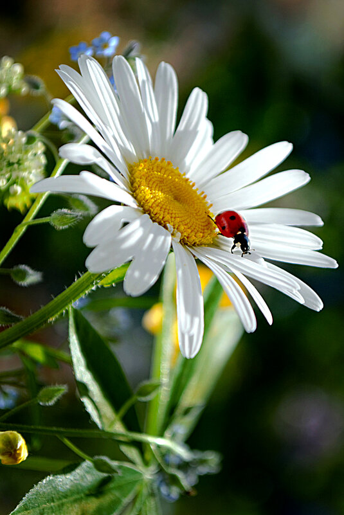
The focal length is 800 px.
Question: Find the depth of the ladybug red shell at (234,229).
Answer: 125 mm from the camera.

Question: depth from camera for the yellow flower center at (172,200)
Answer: About 127 mm from the camera.

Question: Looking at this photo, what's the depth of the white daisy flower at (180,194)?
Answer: I'd say 130 mm.

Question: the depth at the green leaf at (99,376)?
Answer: The camera is 119 mm from the green leaf at (99,376).

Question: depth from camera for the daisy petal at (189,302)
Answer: Roughly 106 mm.

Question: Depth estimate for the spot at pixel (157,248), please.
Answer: 106 mm, roughly.

